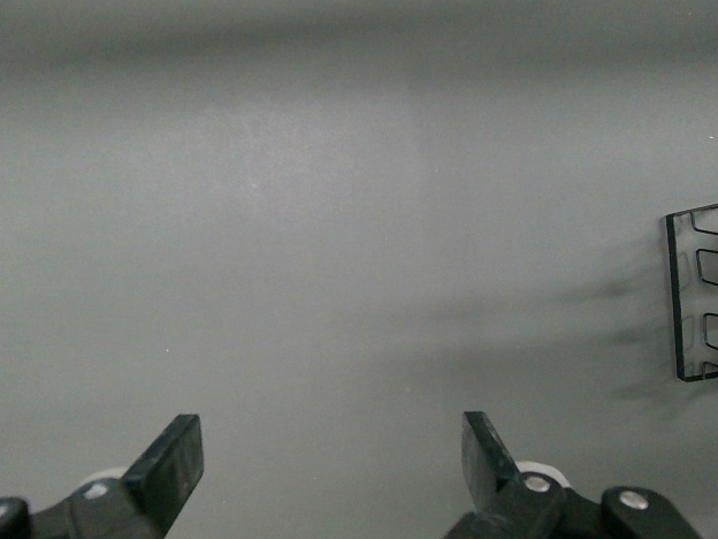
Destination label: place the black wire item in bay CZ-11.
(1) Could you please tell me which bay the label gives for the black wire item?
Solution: Bay CZ-11.
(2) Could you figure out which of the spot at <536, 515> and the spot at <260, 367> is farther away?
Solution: spot at <260, 367>
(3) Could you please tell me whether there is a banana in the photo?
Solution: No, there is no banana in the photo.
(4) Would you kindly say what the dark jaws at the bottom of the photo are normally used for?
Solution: They are normally used for grasping and holding objects.
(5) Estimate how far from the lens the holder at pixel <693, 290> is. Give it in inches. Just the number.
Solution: 22.8
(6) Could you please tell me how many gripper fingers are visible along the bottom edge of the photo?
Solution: Two gripper fingers.
